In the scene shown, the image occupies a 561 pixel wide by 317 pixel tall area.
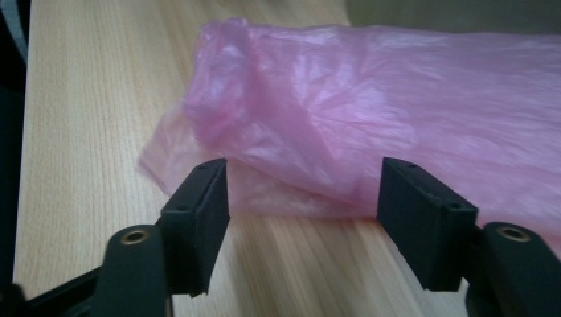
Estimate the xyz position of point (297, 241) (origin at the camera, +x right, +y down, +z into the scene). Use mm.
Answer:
(7, 33, 116)

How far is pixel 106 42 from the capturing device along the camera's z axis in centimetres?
18.1

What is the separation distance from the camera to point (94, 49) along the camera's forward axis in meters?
0.178

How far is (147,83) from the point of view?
0.532 feet

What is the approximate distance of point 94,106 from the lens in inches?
6.06

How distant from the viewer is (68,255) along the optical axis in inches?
4.48

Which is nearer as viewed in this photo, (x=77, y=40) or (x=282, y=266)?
(x=282, y=266)

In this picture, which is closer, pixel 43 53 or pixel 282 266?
pixel 282 266

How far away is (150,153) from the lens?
0.137 m

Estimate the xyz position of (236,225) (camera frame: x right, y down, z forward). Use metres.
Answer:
(-0.018, 0.027, 0.119)

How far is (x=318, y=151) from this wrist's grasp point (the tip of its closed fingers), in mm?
14

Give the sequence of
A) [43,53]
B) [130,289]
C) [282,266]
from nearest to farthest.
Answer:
[130,289] < [282,266] < [43,53]

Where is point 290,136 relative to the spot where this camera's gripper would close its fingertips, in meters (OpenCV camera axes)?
(-0.005, -0.017, 0.004)

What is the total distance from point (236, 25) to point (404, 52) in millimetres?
98

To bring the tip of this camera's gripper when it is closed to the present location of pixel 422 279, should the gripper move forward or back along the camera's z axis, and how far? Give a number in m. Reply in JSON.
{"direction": "back", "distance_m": 0.038}

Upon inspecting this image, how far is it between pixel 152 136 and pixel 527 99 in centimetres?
19.4

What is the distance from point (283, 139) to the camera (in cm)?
11.5

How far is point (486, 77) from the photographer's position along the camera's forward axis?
158 millimetres

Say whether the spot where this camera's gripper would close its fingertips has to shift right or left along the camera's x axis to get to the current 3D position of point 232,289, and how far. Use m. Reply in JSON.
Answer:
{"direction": "left", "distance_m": 0.027}

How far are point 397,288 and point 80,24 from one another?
0.242m

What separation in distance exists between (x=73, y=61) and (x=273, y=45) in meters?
0.122

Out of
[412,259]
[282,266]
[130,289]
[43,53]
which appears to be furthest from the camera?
[43,53]

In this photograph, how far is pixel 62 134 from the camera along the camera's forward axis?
0.474ft

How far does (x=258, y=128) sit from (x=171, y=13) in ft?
0.452

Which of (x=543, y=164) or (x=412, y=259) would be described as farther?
(x=543, y=164)

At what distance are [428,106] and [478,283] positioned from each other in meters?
0.103

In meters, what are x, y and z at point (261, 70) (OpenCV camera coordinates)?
(-0.009, -0.046, 0.148)
